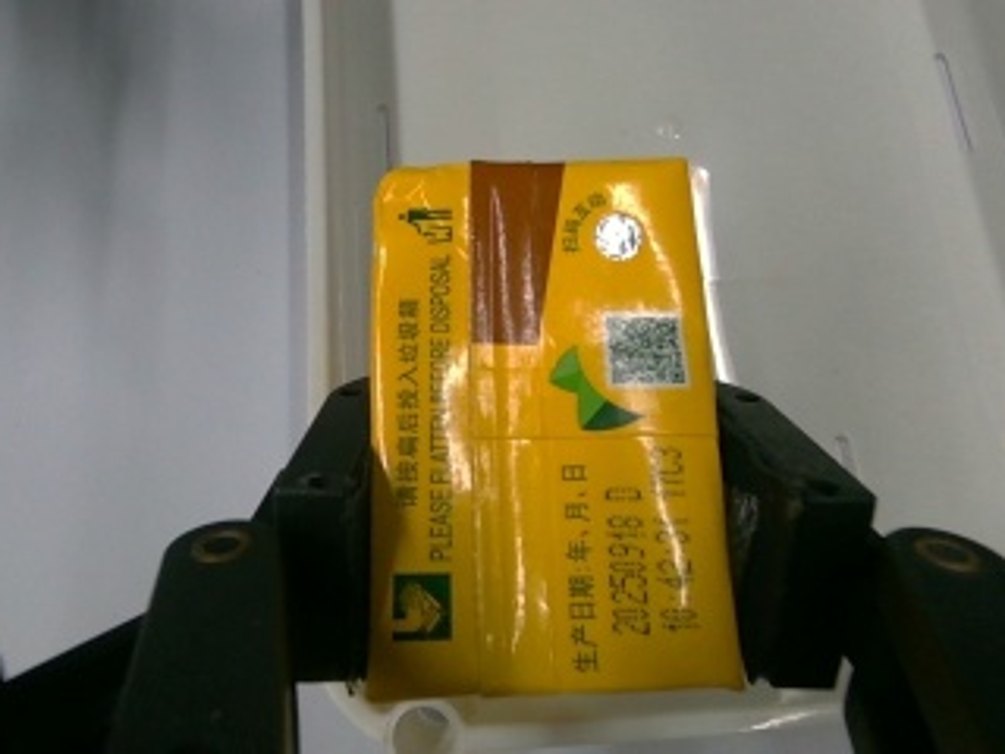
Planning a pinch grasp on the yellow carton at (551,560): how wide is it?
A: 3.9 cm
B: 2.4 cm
A
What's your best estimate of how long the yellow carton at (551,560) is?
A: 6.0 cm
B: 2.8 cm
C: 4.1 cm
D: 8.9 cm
A
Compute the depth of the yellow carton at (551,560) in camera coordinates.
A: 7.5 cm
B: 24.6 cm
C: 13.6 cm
A
